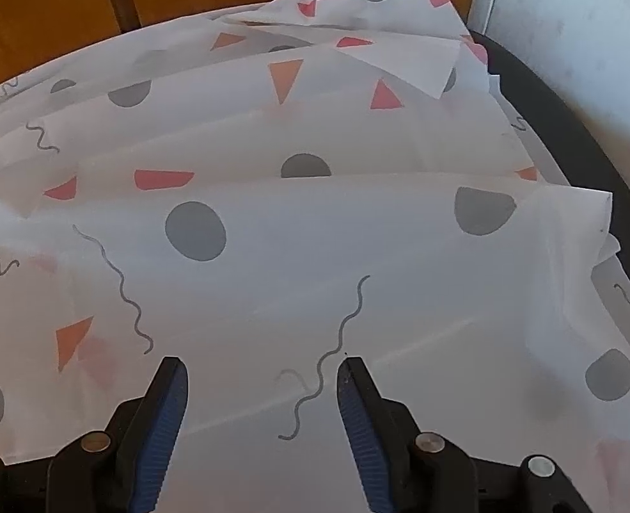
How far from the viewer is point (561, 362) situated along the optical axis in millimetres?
170

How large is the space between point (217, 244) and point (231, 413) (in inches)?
3.12

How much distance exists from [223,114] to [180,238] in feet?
0.336

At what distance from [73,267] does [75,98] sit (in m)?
0.159

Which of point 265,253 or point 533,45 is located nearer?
point 265,253

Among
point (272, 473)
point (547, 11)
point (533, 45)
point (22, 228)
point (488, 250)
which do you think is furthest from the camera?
point (533, 45)

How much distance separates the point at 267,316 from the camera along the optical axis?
186 mm

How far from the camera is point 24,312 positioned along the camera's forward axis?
0.183 metres

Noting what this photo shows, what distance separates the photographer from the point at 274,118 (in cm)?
24.7

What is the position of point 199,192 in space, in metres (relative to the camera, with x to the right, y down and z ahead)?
(-0.054, -0.030, 0.179)

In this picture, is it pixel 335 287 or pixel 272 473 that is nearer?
pixel 272 473

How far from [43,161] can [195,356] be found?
0.176 m

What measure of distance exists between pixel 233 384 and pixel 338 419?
50 millimetres

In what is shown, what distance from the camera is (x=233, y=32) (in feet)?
0.954

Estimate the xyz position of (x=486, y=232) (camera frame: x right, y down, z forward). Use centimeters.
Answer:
(8.0, -1.1, 17.0)

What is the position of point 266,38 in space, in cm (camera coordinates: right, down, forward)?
(-3.4, -17.4, 27.9)

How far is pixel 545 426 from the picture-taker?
16.4 cm

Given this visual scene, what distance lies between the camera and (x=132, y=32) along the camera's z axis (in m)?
0.282

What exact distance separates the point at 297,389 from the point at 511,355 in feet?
0.361

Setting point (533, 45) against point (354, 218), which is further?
point (533, 45)

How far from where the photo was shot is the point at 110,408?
161mm

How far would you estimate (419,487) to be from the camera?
0.069m

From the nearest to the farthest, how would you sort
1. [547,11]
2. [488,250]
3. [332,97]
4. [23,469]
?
1. [23,469]
2. [488,250]
3. [332,97]
4. [547,11]
